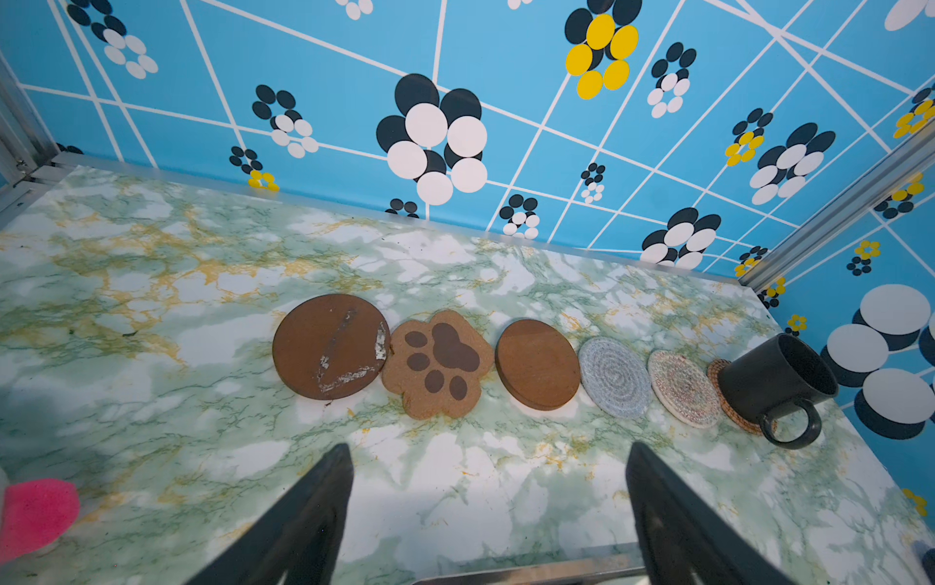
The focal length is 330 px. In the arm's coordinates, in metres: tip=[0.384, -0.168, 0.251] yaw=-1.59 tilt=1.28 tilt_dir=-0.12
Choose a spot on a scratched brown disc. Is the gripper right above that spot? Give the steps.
Scratched brown disc: pixel (332, 334)
Spot straight below the gripper: (383, 566)
Gap right in the image ≈ -0.092 m
Gap up in the image ≈ 0.176 m
Image right, in the arm's axes = (cos(yaw), sin(yaw)) = (cos(-1.59), sin(-1.59)) = (-0.019, -1.000)
Image up, in the arm's axes = (-sin(yaw), cos(yaw)) = (1.000, -0.019)
Move = gap right × image right + gap up × image up = -0.092 × (-0.019, -1.000) + 0.176 × (1.000, -0.019) = (0.178, 0.089) m
Goal = tip + move = (0.384, -0.168) + (0.178, 0.089) = (0.562, -0.079) m
Distance to move = √(0.178² + 0.089²) = 0.199 m
Lined up (within 0.02 m)? 0.199 ≥ 0.02, so no
